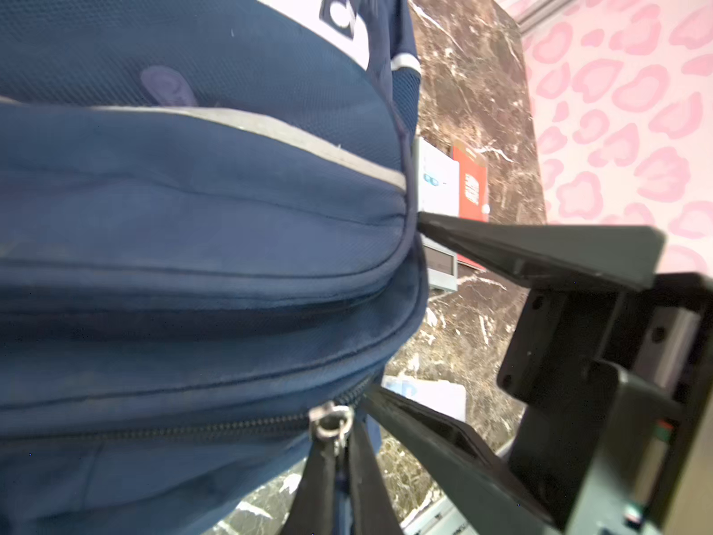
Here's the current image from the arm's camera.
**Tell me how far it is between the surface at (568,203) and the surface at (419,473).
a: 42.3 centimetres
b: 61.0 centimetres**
b

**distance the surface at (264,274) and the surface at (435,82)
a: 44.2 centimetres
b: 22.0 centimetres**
a

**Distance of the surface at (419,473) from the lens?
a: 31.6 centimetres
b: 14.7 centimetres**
a

